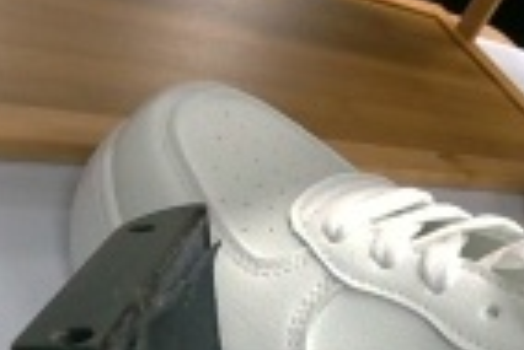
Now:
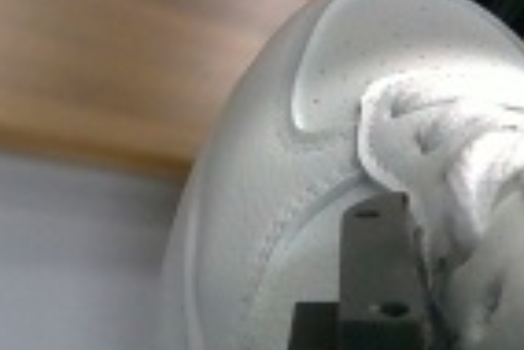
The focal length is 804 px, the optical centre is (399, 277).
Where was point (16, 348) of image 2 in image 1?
hidden
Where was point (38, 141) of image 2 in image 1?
[67, 150]
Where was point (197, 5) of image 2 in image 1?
[174, 2]
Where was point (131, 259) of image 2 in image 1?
hidden
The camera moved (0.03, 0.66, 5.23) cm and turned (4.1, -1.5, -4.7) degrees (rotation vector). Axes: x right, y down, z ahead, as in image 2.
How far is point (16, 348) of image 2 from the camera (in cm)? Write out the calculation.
Match in image 1: hidden, so can't triangulate
Depth ≈ 18.9 cm
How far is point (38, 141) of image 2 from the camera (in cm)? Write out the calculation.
Match in image 1: (67, 150)
Lens distortion: small
Corrected for the turn = (67, 150) rotated by (-4.1, 1.5, 4.7) degrees = (103, 184)
Shift in x = 103 - 38 = 65 px
Pixels from centre = 103 - 399 = -296 px
Depth = (focal length · move right - pixels from centre · move ahead) / shift = (804 · 0.03 - (-296) · 5.23) / 65 = (24.12 - (-1548.08)) / 65 = 1572.2 / 65 = 24.2 cm
